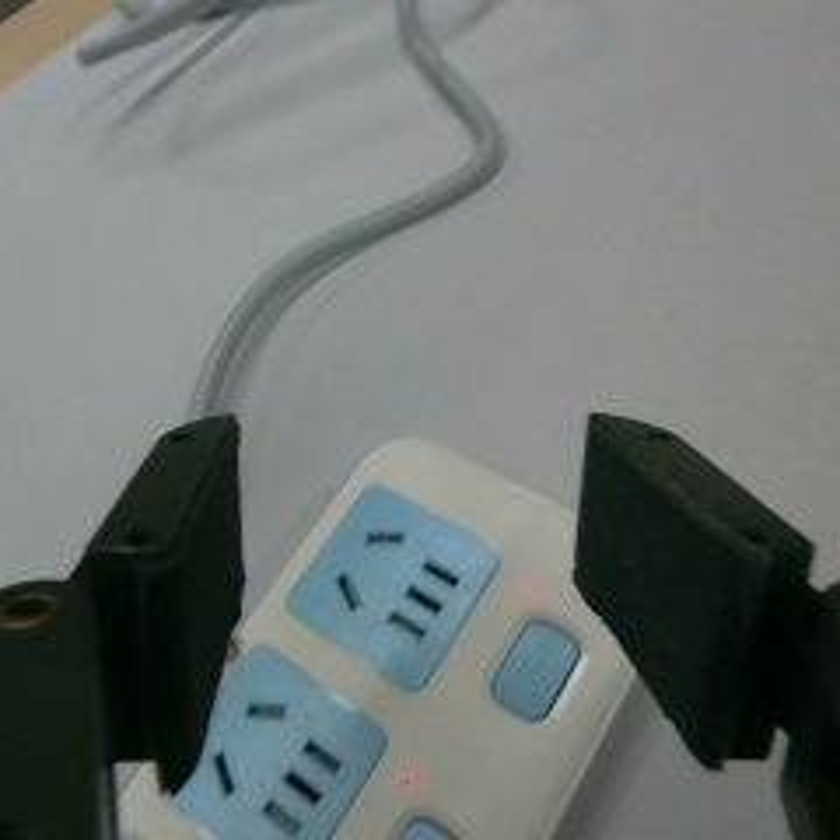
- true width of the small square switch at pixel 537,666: 1.1 centimetres.
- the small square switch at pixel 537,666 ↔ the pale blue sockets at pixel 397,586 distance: 3.1 centimetres.
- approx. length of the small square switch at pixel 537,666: 1.8 centimetres.
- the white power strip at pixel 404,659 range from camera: 15.0 centimetres.
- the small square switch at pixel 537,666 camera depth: 14.6 centimetres.
